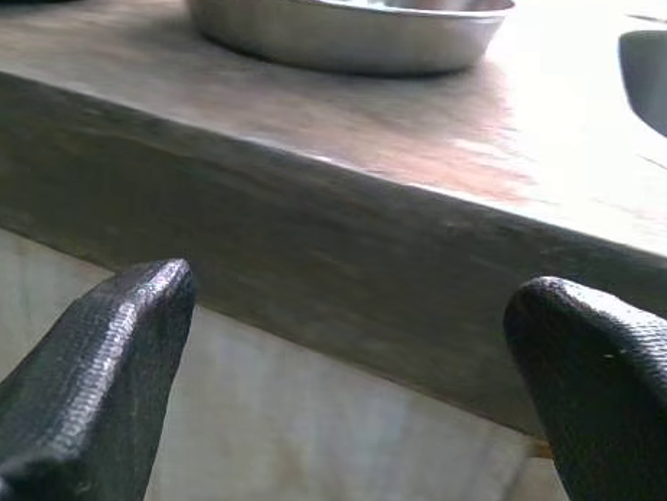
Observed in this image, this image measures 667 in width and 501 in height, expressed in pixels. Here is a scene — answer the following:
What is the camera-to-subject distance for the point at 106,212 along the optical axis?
0.23m

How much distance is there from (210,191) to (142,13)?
0.17 meters

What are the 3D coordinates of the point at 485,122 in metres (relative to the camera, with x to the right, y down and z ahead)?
(0.060, -0.051, 0.235)

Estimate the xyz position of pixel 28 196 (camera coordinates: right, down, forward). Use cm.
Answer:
(-12.8, -2.3, 24.0)

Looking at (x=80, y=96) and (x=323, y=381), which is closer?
(x=80, y=96)

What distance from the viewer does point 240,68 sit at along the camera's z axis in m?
0.26

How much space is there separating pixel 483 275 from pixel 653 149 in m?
0.10

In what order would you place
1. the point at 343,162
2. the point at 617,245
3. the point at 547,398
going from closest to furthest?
the point at 547,398, the point at 617,245, the point at 343,162

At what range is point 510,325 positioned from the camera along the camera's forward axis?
4.08 inches

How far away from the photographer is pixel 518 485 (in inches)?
9.52

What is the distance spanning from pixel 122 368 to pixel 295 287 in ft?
0.47

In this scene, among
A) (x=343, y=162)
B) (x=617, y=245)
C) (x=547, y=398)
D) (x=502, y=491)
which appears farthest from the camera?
(x=502, y=491)

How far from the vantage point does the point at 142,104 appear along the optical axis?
0.20 m

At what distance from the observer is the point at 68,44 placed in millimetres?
255

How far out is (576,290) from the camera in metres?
0.09

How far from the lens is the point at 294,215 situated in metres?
0.20

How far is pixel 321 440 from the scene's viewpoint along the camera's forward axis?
274 millimetres

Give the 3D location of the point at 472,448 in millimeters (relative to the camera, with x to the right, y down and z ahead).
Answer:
(56, 79, 241)

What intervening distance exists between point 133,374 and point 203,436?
0.838 ft

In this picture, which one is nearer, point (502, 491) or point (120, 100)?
point (120, 100)

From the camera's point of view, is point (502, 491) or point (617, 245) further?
point (502, 491)

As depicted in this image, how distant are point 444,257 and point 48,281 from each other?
0.21 m

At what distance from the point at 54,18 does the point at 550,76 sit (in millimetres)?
261
